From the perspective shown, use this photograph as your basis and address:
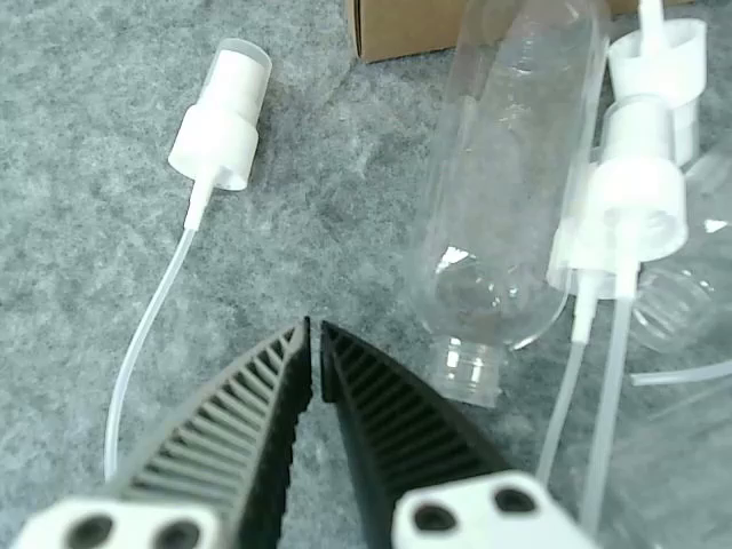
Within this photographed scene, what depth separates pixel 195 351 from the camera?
145 mm

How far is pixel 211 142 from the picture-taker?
5.59 inches

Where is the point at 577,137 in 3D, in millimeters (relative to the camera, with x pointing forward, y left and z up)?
(135, -56, 37)

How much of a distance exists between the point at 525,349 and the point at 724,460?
0.056m

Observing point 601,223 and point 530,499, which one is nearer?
point 530,499

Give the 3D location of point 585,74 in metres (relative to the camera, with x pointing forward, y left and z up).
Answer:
(0.138, -0.059, 0.054)

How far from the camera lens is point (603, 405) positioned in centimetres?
13.6

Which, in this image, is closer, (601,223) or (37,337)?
(601,223)

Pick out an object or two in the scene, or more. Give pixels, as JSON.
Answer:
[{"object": "clear bottle", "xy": [515, 195]}]

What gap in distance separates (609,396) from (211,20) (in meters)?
0.174

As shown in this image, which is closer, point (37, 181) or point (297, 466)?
point (297, 466)

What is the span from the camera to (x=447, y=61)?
0.170m

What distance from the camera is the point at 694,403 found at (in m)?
0.137

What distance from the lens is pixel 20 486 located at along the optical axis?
5.38 inches

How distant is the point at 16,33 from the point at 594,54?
0.191 metres

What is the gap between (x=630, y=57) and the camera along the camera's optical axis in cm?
13.8

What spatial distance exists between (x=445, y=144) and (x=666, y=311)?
3.11 inches

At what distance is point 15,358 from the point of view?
14.7 centimetres
